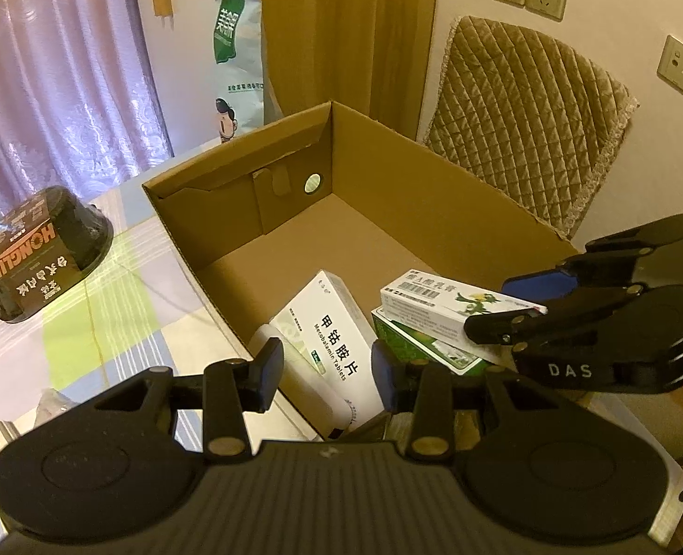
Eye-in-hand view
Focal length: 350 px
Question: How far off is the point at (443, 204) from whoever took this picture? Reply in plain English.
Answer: Seen from the camera, the point at (443, 204) lies at a depth of 29.7 centimeters.

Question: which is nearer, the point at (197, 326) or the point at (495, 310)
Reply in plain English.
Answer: For the point at (197, 326) versus the point at (495, 310), closer to the camera is the point at (495, 310).

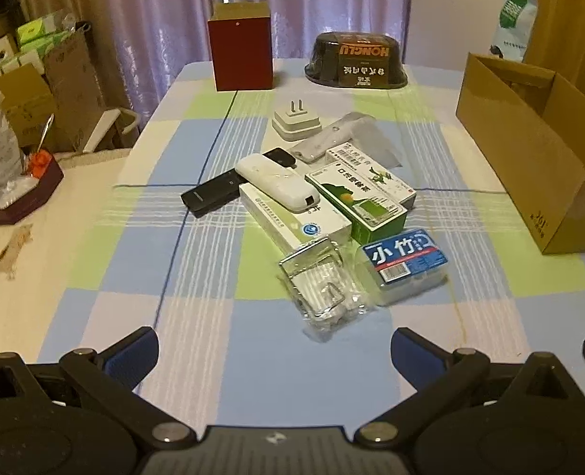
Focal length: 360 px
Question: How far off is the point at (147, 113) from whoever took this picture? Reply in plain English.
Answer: Seen from the camera, the point at (147, 113) lies at a depth of 165.8 centimeters.

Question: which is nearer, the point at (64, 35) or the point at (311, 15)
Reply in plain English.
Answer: For the point at (64, 35) versus the point at (311, 15), closer to the camera is the point at (64, 35).

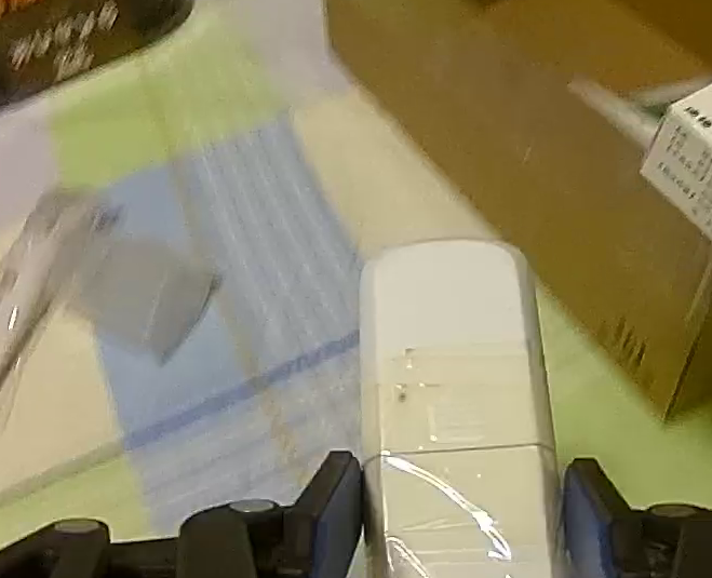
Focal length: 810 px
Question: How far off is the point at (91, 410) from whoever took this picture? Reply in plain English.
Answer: Seen from the camera, the point at (91, 410) lies at a depth of 36.7 centimeters.

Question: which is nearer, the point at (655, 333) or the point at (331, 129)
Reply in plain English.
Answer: For the point at (655, 333) versus the point at (331, 129), closer to the camera is the point at (655, 333).

